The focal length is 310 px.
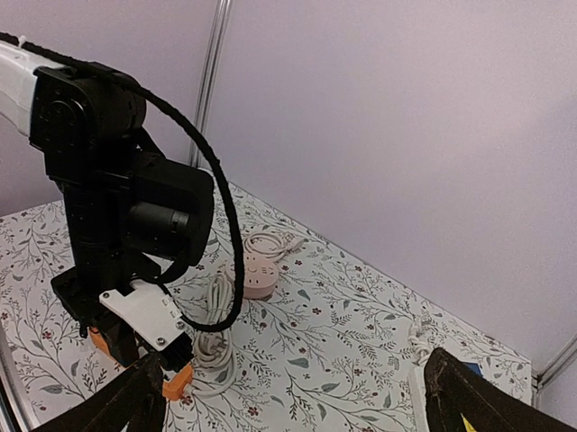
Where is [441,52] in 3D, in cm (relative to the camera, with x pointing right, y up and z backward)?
(29.9, 31.9, -49.8)

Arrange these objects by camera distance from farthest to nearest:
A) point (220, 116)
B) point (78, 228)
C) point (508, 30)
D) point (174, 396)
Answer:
point (220, 116) > point (508, 30) > point (174, 396) > point (78, 228)

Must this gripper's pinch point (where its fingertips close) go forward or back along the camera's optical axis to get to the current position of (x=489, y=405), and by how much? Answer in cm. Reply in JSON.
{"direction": "back", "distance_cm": 3.9}

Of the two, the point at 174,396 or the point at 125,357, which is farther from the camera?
the point at 174,396

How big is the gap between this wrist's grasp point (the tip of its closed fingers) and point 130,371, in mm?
53

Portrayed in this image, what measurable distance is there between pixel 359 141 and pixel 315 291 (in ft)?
1.10

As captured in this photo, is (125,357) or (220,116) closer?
(125,357)

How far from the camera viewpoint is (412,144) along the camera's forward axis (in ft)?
1.93

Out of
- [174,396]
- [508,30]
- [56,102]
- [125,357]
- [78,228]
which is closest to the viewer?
[56,102]

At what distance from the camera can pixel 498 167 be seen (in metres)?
0.49

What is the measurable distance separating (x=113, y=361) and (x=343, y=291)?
1.463ft

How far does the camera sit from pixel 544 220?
452 mm

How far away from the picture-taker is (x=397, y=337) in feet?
1.72

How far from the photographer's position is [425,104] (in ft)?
1.80

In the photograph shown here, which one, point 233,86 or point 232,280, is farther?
point 233,86

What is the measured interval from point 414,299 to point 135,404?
66.7 cm

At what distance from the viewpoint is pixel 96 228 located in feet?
0.67

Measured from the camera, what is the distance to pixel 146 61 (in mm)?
692

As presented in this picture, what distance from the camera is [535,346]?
0.50 metres

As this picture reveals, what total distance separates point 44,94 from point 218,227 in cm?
57.0

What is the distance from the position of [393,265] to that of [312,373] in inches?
13.88

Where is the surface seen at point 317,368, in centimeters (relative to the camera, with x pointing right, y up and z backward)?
(4.3, -23.7, -43.0)

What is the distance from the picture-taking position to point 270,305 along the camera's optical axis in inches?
20.82

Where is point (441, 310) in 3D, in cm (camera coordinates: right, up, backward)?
(34.4, -22.0, -61.7)

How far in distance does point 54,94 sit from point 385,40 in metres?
0.61

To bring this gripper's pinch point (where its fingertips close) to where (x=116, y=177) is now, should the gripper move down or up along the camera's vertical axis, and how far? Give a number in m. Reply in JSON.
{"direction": "up", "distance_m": 0.077}

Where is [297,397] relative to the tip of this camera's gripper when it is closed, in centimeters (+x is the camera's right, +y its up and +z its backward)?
(0.9, -20.4, -28.5)
